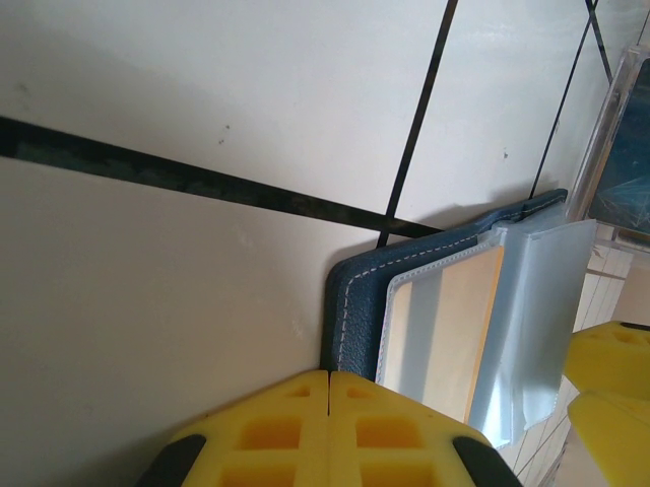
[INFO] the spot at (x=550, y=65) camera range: 14cm.
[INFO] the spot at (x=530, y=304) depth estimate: 14cm.
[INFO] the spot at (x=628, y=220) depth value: 21cm.
